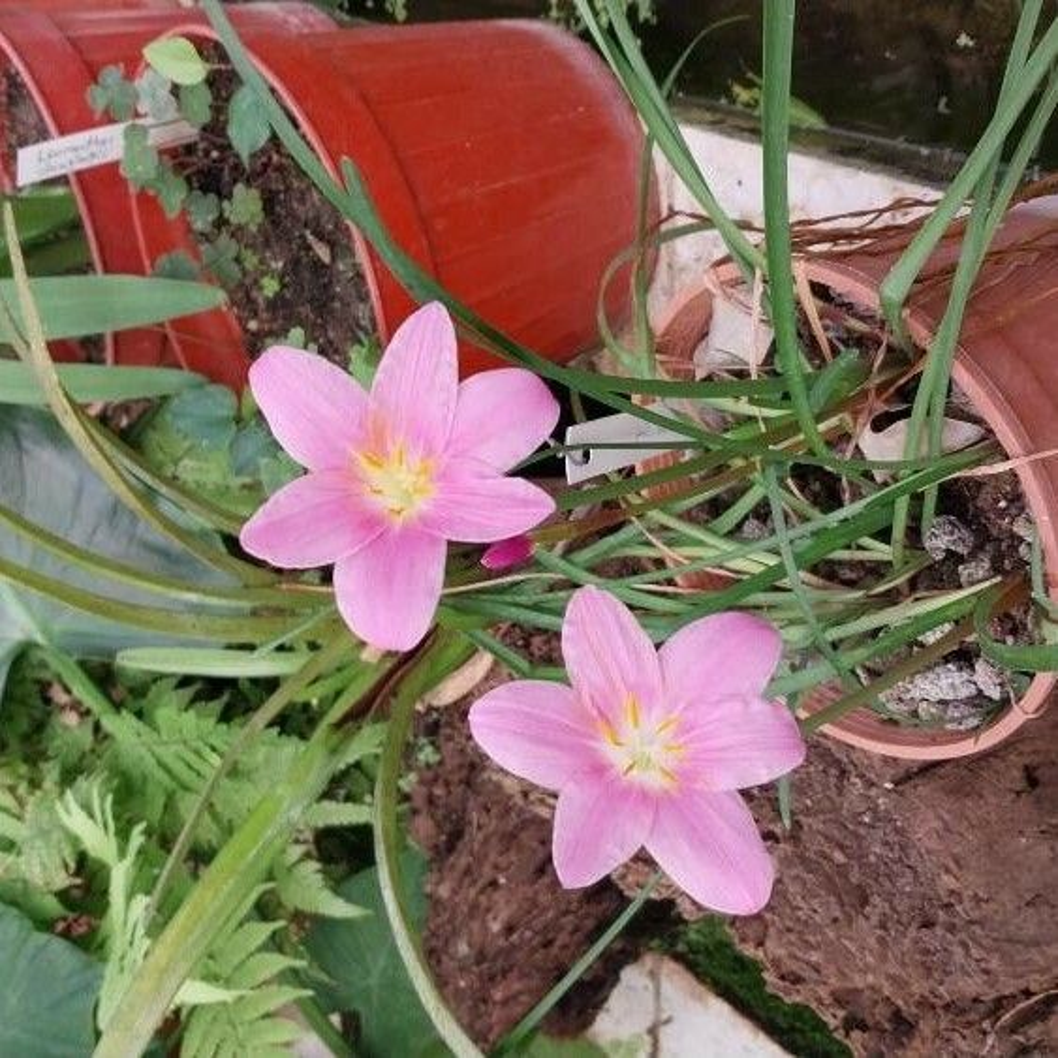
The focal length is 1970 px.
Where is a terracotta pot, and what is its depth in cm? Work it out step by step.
Location: (457, 175)
Endpoints: (138, 198), (634, 175)
Span in the image = √((634 - 138)² + (198 - 175)²) = 497 px
Physical span ≈ 14.5 cm
Depth = focal length · physical span / span in the image = 1970 · 14.5 / 497 = 57.5 cm
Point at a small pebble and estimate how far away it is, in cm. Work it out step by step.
Location: (938, 684)
Endpoints: (884, 692), (974, 679)
Span in the image = √((974 - 884)² + (692 - 679)²) = 91 px
Physical span ≈ 2.2 cm
Depth = focal length · physical span / span in the image = 1970 · 2.2 / 91 = 47.6 cm
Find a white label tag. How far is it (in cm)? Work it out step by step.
Location: (91, 149)
Endpoints: (17, 168), (192, 126)
Span in the image = √((192 - 17)² + (168 - 126)²) = 180 px
Physical span ≈ 5.2 cm
Depth = focal length · physical span / span in the image = 1970 · 5.2 / 180 = 56.9 cm
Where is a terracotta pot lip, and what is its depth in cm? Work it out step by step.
Location: (1034, 495)
Endpoints: (850, 265), (985, 746)
Span in the image = √((985 - 850)² + (746 - 265)²) = 500 px
Physical span ≈ 11.0 cm
Depth = focal length · physical span / span in the image = 1970 · 11.0 / 500 = 43.3 cm
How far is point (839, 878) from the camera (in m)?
0.515
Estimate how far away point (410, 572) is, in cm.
40.3
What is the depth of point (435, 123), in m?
0.562
